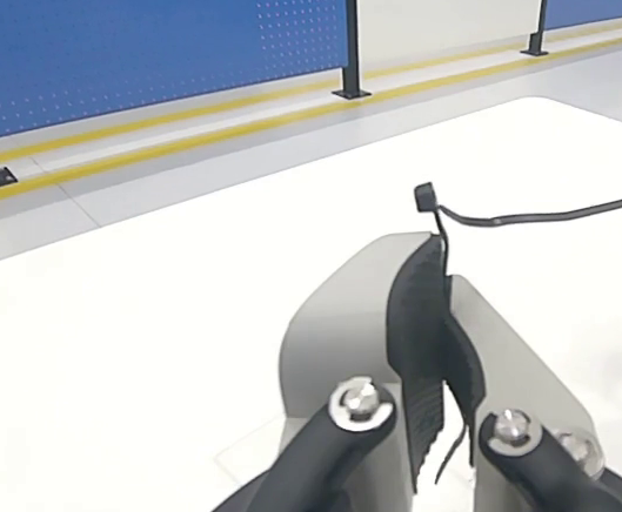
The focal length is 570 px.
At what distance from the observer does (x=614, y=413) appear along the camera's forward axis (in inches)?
10.93

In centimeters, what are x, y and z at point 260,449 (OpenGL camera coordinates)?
(-2.5, -9.6, -28.5)

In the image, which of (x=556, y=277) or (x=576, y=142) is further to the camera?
(x=576, y=142)

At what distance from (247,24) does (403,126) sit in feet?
2.218

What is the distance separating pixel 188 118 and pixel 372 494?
2.270 meters

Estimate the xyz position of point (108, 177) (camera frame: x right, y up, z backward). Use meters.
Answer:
(-0.621, 0.242, -1.908)

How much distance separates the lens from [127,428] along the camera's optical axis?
30.8 centimetres

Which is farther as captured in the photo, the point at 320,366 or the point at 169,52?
the point at 169,52

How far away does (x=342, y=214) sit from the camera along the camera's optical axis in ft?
1.588

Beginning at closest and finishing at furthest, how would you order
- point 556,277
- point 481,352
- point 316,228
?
1. point 481,352
2. point 556,277
3. point 316,228

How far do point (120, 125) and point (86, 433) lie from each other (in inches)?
79.48

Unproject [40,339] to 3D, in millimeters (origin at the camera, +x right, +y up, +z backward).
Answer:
(-165, -52, -379)

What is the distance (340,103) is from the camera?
94.89 inches

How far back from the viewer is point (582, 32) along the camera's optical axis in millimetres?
3390

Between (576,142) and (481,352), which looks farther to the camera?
(576,142)

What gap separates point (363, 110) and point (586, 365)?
214.6cm

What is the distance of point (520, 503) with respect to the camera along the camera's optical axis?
0.256ft

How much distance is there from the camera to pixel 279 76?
2.286 metres

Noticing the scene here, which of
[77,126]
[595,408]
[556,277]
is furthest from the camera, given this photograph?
[77,126]

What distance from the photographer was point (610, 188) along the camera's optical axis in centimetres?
49.2

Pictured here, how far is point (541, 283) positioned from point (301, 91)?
224.0 centimetres

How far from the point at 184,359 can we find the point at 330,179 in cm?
25.3

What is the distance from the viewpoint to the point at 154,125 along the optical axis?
2205 millimetres
